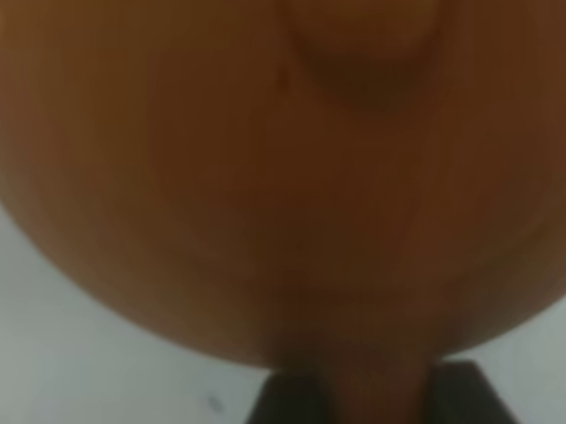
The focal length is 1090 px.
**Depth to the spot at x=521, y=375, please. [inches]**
12.4in or so.

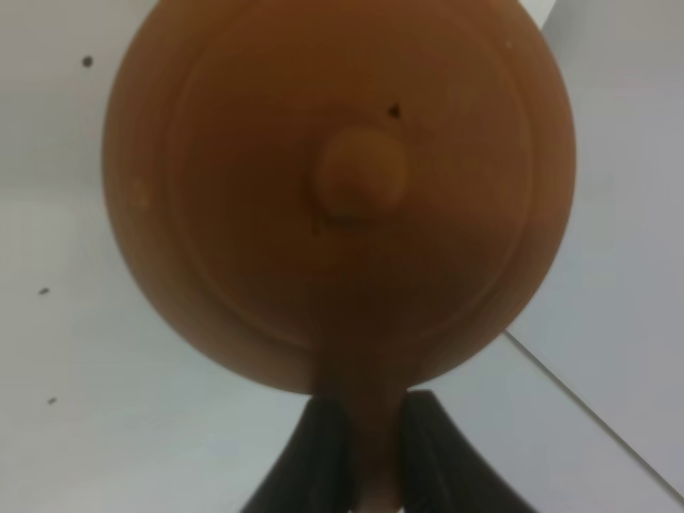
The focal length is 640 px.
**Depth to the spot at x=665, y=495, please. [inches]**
15.2in or so.

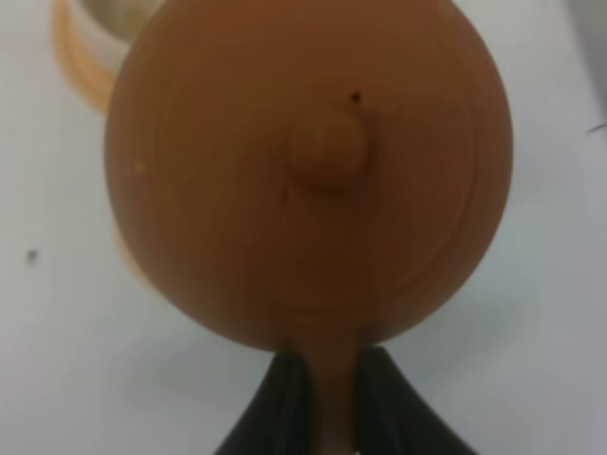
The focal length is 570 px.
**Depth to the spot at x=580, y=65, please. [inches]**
11.2in or so.

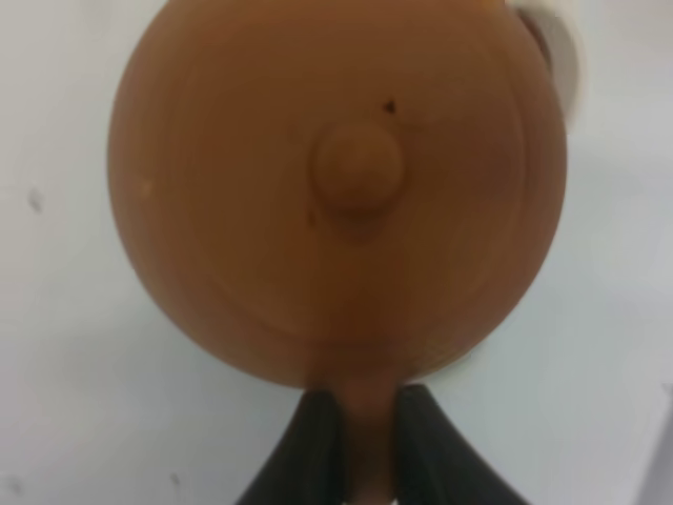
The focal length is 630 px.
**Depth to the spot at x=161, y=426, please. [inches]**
9.4in or so.

